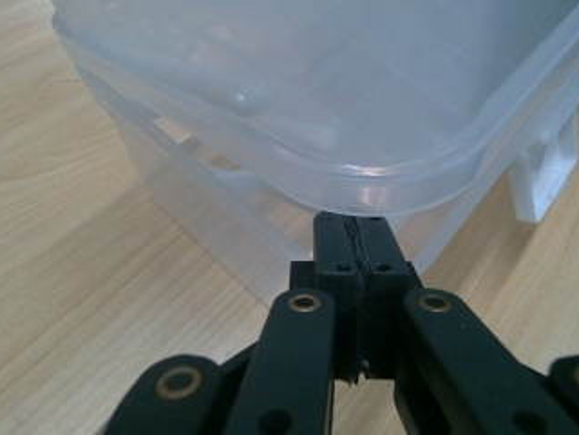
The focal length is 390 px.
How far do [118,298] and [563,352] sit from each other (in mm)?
263

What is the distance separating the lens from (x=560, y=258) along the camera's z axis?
25.9 cm

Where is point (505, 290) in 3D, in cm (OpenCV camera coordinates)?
(13.9, 4.7, 24.5)

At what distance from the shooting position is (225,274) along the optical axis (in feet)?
0.778

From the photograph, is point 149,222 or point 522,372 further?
point 149,222

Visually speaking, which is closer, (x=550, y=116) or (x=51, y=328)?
(x=550, y=116)

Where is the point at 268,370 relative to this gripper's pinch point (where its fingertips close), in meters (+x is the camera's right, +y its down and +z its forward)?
(-0.017, 0.015, -0.056)

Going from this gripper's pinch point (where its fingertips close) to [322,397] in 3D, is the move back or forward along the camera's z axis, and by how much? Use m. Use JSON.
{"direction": "back", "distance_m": 0.061}

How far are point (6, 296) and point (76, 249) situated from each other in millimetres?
42

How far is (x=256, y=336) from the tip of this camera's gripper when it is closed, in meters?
0.127

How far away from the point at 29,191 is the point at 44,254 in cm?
4.8

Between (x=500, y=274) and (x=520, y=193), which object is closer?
(x=520, y=193)

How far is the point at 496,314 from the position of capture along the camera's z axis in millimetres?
236

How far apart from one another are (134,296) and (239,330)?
0.207 ft

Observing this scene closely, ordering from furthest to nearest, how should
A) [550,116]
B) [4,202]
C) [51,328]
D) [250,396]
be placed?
[4,202], [51,328], [550,116], [250,396]

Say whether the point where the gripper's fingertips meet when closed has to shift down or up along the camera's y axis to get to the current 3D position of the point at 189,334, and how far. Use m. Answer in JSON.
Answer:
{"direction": "down", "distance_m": 0.056}

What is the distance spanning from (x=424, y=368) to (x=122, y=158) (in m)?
0.260

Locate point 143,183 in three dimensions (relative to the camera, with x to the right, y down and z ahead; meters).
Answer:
(-0.095, -0.022, 0.261)

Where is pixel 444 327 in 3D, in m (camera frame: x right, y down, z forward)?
(0.026, 0.019, 0.065)

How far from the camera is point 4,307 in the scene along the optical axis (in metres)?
0.218

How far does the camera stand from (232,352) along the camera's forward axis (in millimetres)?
214

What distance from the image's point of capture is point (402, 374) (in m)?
0.076

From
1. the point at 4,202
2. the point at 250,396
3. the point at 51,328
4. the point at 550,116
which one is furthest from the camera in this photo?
the point at 4,202

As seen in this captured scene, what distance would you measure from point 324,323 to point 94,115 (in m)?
0.285

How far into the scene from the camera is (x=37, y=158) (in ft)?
0.880

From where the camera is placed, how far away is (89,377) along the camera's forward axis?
0.203m

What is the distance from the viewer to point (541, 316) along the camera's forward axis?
0.237m
